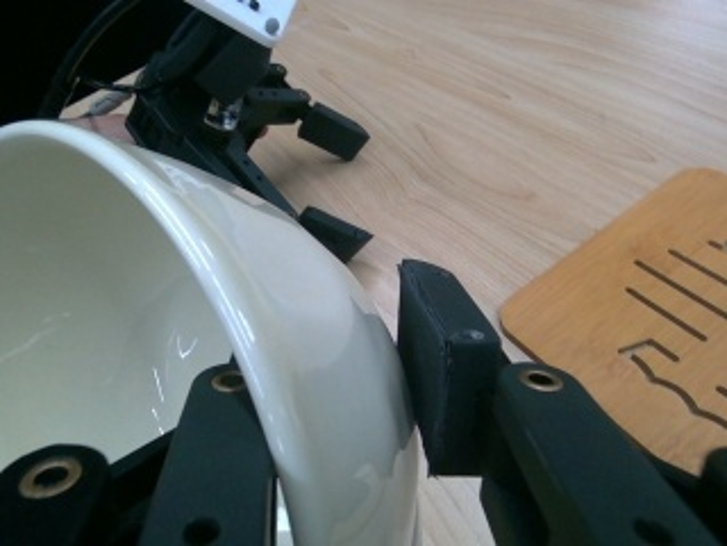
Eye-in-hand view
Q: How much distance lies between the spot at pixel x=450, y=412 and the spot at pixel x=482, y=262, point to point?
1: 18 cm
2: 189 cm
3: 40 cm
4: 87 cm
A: 1
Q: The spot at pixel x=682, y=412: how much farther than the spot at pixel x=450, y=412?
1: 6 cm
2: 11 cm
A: 2
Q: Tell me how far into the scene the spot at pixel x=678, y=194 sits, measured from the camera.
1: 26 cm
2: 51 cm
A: 1
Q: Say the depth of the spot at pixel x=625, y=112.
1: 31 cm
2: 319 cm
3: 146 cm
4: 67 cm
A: 1
